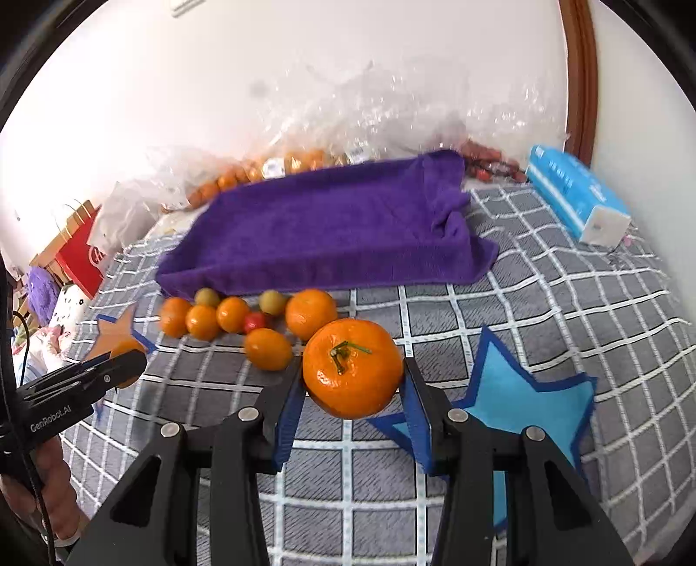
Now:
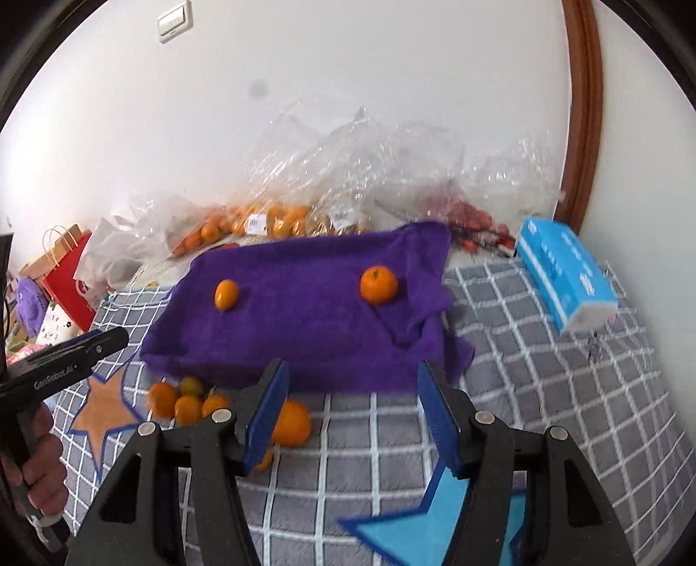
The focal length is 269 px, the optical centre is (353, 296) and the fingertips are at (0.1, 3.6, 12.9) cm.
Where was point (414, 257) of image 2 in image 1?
[431, 173]
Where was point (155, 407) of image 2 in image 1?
[166, 321]
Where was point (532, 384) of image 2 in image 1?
[561, 278]
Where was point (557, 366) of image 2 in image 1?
[581, 265]
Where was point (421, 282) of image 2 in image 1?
[440, 188]
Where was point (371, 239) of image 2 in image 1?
[388, 165]
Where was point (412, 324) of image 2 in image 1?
[435, 222]
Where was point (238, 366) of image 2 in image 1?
[259, 269]
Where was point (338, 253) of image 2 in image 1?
[356, 179]
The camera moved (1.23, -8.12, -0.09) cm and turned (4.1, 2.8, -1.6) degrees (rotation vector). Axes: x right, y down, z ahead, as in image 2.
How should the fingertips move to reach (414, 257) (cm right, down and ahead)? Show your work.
In image 1: (431, 173)
Lens distortion: too large to triangulate
Estimated depth ≈ 31.7 cm
Right of the camera ≈ 7.4 cm
Down from the camera ≈ -4.7 cm
Offset = (right, down, depth) - fingertips = (7.4, -4.7, 31.7) - (0.1, 3.6, 12.9) = (7.3, -8.3, 18.8) cm
Is that point where the fingertips would close? no
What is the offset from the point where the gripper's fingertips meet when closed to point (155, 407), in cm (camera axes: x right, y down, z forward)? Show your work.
In image 1: (166, 321)
Lens distortion: too large to triangulate
Estimated depth ≈ 20.7 cm
Right of the camera ≈ -20.9 cm
Down from the camera ≈ 11.7 cm
Offset = (right, down, depth) - fingertips = (-20.9, 11.7, 20.7) - (0.1, 3.6, 12.9) = (-21.0, 8.1, 7.8) cm
Is that point where the fingertips would close? no
